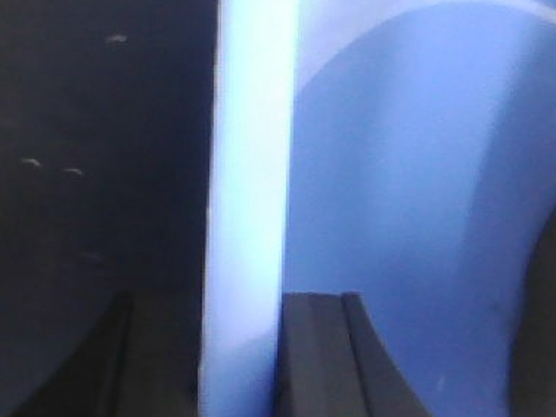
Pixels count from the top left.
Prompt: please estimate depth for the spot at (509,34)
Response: 20.9 centimetres.

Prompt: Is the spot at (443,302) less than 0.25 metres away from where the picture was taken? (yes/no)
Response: Yes.

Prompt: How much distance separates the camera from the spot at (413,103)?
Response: 19.7 centimetres.

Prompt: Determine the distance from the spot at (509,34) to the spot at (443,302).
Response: 7.8 centimetres.

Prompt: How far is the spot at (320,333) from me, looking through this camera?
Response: 9.9 centimetres.

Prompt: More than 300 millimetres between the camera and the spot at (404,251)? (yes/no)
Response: No.

